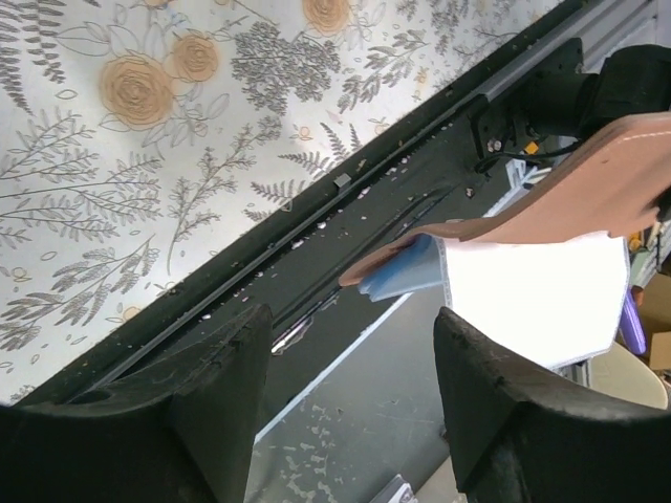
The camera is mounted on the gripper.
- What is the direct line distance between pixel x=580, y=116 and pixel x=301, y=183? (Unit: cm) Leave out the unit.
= 28.5
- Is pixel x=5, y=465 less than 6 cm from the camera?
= Yes.
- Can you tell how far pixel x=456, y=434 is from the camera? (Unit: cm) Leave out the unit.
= 11.0
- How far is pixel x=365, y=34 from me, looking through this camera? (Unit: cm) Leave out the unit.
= 34.6
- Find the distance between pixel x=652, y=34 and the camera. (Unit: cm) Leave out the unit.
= 61.9
